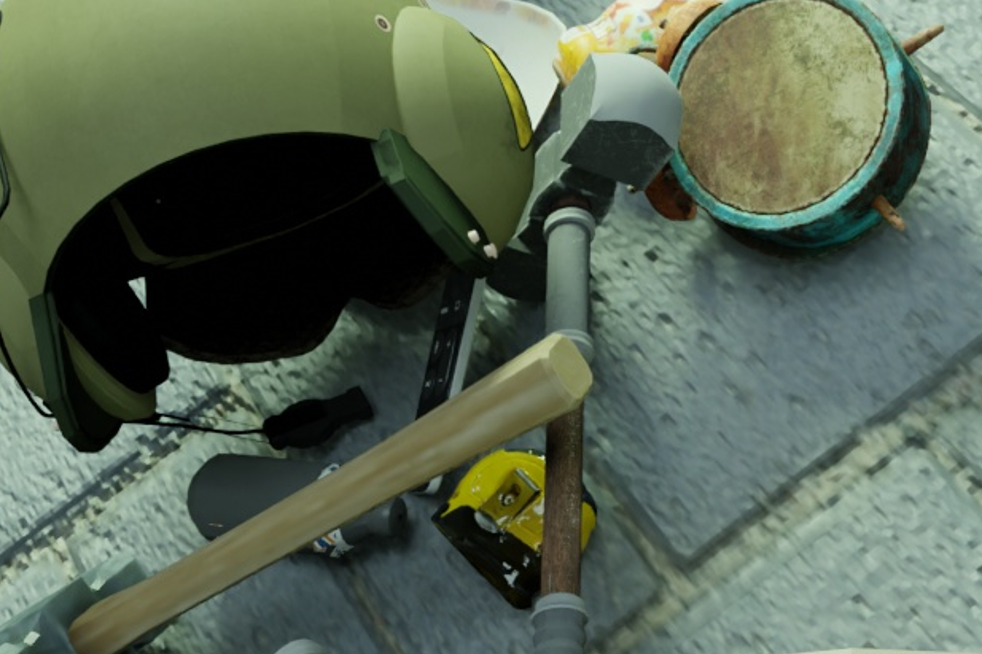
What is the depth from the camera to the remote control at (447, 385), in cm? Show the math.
Edge pixels: (467, 275), (419, 495)
True span across the line of sight ≈ 11.0 cm
Apparent span = √((467 − 419)² + (495 − 275)²) = 225 px
Focal length ≈ 1460 px
Depth = focal length × true span / apparent span = 1460 × 11.0 / 225 = 71.4 cm
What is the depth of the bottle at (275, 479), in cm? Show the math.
Edge pixels: (187, 490), (405, 523)
True span across the line of sight ≈ 10.7 cm
Apparent span = √((405 − 187)² + (523 − 490)²) = 220 px
Depth = focal length × true span / apparent span = 1460 × 10.7 / 220 = 71.0 cm
